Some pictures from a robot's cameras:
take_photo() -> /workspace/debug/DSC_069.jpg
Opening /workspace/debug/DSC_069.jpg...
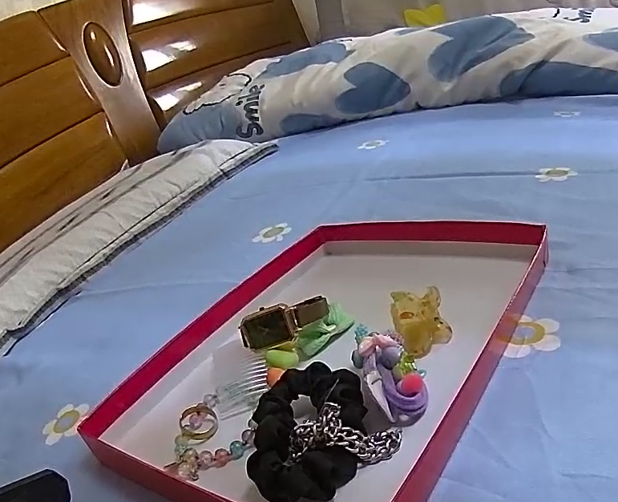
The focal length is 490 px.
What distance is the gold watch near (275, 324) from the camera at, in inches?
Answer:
11.7
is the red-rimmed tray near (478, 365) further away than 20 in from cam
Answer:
no
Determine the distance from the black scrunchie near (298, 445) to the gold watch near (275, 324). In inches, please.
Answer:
3.8
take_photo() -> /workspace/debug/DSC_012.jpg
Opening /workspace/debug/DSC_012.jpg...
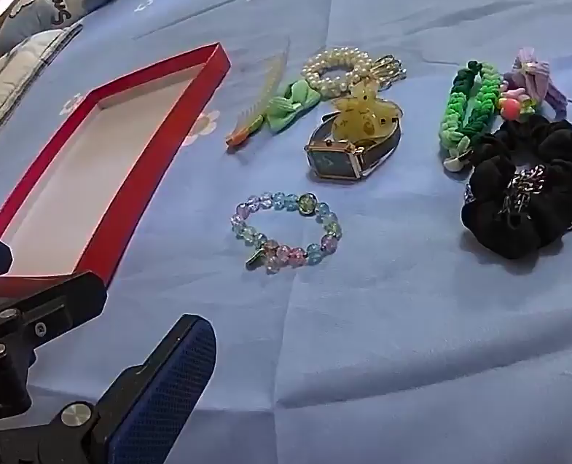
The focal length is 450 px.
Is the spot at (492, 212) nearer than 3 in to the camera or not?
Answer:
no
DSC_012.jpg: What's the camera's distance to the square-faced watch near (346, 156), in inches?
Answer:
9.9
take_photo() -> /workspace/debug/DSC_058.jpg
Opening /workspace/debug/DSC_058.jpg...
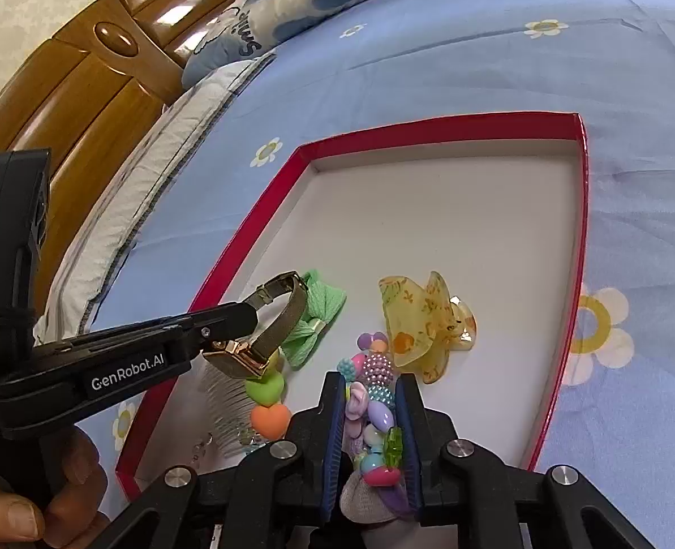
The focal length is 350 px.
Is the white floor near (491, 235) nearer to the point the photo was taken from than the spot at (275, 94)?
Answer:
yes
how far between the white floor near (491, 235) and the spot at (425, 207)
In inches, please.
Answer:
1.8
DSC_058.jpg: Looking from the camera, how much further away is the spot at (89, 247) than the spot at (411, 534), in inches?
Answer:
14.8
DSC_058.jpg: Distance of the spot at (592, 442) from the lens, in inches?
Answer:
3.3
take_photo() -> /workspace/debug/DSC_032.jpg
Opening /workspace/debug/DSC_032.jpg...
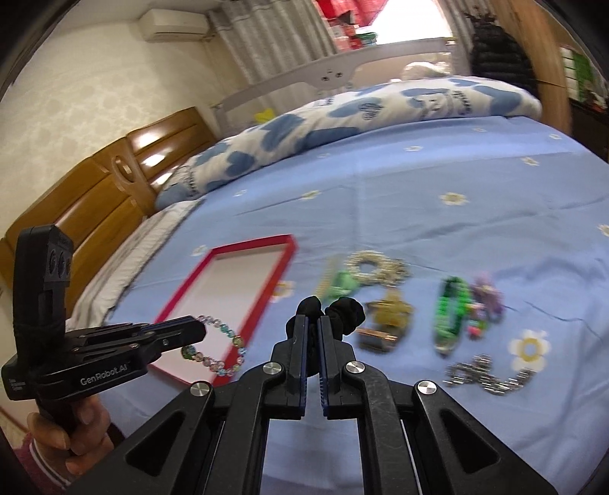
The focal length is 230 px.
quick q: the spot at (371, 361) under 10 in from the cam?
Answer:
yes
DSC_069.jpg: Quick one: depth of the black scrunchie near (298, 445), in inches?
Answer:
8.4
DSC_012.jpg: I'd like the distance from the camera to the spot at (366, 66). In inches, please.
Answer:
12.7
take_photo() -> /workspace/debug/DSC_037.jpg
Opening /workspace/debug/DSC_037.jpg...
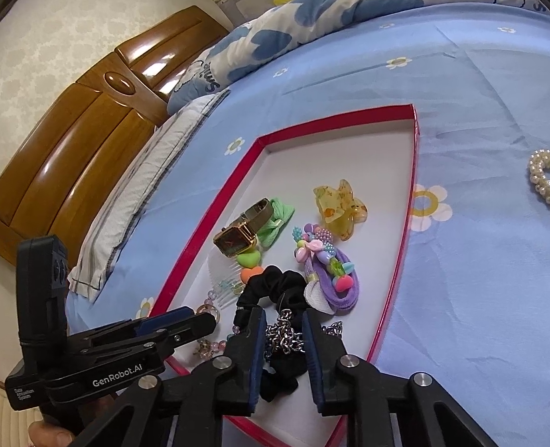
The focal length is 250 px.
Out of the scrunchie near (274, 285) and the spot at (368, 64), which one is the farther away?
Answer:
spot at (368, 64)
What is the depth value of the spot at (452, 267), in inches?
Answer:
4.6
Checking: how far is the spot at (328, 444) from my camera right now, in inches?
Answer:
2.9
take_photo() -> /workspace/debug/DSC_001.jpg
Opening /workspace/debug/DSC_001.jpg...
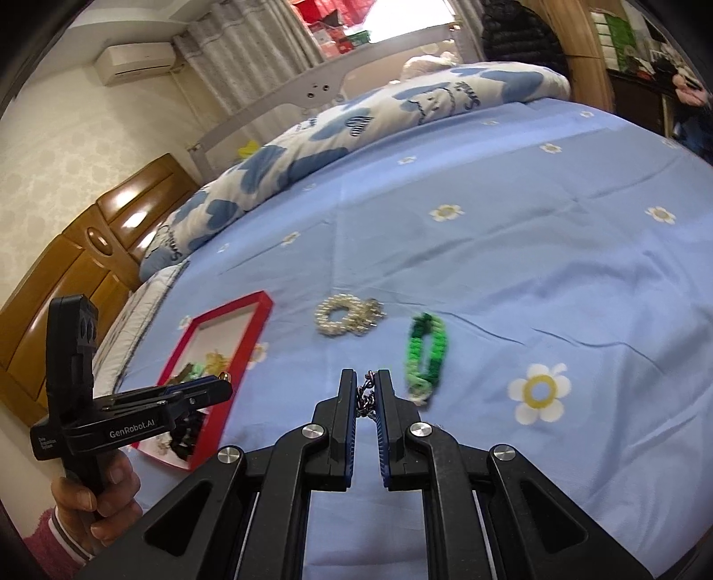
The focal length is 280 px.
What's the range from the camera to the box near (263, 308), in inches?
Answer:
15.3
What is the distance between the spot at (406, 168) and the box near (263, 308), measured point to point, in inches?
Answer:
17.2
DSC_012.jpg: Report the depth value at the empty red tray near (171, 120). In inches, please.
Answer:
14.1
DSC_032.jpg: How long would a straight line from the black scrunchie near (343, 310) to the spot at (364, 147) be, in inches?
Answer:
28.2
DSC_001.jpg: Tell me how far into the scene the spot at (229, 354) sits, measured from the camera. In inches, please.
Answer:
14.7
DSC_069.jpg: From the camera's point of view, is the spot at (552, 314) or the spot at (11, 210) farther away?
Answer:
spot at (11, 210)
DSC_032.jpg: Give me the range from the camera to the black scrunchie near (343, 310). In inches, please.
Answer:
5.5
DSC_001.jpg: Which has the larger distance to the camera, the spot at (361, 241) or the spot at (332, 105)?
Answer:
spot at (332, 105)
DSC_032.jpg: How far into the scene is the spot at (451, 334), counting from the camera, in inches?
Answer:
7.0
